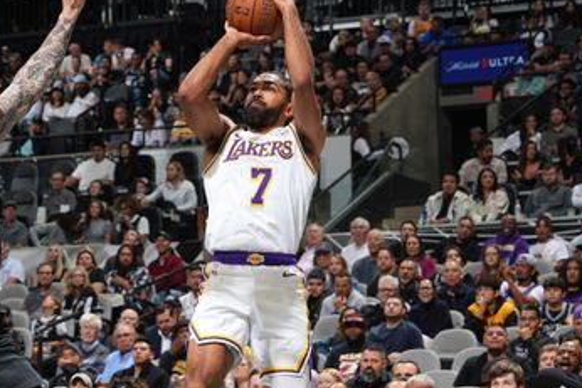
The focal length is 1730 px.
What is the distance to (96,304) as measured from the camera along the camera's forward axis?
1771 cm

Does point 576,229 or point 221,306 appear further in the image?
point 576,229

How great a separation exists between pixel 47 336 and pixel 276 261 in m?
9.98

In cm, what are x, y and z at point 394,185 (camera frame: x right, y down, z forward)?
(127, -10, 2136)

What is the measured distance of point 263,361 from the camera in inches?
304

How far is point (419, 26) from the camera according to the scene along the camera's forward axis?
2528 cm

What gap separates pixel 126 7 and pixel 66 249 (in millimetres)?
8416

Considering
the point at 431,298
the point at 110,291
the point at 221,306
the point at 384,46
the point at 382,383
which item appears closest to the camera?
the point at 221,306

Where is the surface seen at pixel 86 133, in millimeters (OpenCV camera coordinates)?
(-2798, -830, 23651)

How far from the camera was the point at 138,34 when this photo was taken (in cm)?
2710

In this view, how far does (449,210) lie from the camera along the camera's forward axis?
63.9 ft

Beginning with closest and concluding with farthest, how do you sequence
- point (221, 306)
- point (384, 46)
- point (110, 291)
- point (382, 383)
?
point (221, 306)
point (382, 383)
point (110, 291)
point (384, 46)

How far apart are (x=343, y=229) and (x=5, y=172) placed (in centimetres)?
507

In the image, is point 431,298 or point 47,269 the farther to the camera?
point 47,269

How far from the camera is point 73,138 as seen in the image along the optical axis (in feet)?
78.5

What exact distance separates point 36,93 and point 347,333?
7.65 metres

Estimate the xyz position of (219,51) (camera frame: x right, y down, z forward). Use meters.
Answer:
(-0.31, -0.62, 7.59)

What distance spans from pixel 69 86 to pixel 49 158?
309 centimetres

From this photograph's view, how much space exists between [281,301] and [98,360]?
27.6 ft

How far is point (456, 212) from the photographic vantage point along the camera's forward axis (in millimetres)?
19409

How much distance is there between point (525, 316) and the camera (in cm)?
1400

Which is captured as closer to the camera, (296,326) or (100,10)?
(296,326)

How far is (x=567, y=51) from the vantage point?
2293cm
